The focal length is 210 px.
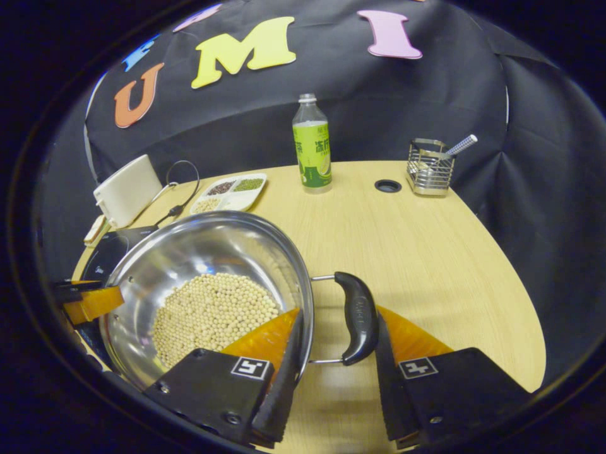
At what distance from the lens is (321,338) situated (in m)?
0.170

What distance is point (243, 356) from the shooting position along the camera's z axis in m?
0.077

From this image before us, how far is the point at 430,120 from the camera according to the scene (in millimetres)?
475

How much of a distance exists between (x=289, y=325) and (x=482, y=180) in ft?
2.951

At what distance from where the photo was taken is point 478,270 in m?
0.182

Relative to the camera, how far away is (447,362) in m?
0.050

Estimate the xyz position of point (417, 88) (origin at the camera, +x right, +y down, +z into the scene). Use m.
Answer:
(0.328, -0.501, 0.412)

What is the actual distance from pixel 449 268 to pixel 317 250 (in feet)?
0.583

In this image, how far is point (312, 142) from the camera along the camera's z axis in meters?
0.323

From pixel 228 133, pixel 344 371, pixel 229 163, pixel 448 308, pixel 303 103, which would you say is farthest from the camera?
pixel 229 163

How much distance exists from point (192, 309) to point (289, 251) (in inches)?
6.20

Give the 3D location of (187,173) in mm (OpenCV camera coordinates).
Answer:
(-461, -235, 682)

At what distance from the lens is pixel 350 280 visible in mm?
137

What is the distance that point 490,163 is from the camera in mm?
501

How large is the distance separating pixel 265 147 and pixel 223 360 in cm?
65.5

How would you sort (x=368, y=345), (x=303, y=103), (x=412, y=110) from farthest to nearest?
1. (x=412, y=110)
2. (x=303, y=103)
3. (x=368, y=345)

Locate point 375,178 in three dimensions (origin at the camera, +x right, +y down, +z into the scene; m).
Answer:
(0.156, -0.122, 0.414)

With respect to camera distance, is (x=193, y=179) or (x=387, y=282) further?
(x=193, y=179)

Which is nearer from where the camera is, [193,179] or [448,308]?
[448,308]

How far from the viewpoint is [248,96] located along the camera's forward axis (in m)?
0.497

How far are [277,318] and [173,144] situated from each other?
792 mm

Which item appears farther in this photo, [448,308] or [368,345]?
[448,308]

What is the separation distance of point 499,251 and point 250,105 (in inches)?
28.96
